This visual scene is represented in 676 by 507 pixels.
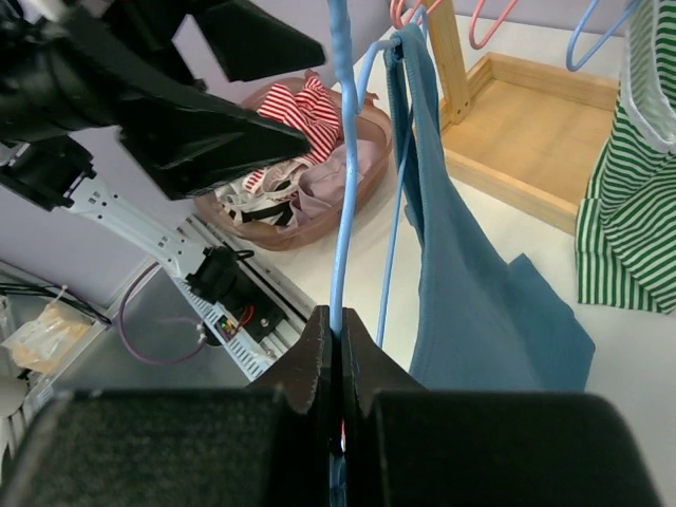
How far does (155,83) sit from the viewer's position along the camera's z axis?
0.190 meters

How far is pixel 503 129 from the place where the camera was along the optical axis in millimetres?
716

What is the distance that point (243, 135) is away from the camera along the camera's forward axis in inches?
8.49

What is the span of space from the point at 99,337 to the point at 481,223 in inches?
32.06

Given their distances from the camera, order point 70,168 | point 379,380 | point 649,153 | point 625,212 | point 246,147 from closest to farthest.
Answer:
1. point 379,380
2. point 246,147
3. point 649,153
4. point 625,212
5. point 70,168

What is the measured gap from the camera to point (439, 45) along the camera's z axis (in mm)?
636

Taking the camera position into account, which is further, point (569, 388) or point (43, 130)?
point (569, 388)

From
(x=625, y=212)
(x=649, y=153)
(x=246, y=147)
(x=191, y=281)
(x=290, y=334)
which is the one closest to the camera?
(x=246, y=147)

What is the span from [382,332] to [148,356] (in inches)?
18.99

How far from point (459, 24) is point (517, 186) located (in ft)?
1.717

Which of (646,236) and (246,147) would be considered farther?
(646,236)

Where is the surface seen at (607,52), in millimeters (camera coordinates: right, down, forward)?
(464, -360, 714)

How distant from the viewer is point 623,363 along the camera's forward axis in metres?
0.484

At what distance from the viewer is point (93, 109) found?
0.193 meters

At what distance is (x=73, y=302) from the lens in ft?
2.797

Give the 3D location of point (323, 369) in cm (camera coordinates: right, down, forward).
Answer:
(-0.4, 2.4, 8.8)

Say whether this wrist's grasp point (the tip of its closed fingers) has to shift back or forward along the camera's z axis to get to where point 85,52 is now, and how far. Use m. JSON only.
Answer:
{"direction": "forward", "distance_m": 0.021}

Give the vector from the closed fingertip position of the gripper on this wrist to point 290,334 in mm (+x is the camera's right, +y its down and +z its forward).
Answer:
(-84, 108, 543)

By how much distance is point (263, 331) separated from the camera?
0.709m

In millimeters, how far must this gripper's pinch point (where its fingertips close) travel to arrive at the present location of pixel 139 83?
137

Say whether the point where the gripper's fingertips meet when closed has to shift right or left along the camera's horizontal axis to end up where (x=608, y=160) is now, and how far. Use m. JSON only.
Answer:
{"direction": "right", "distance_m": 0.251}

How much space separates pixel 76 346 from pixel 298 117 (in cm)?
68.6

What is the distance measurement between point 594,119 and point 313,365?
29.08 inches

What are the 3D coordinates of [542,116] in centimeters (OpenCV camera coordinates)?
(34.0, -24.0, 69.6)

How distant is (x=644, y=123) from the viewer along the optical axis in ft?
1.067

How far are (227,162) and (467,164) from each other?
1.662ft
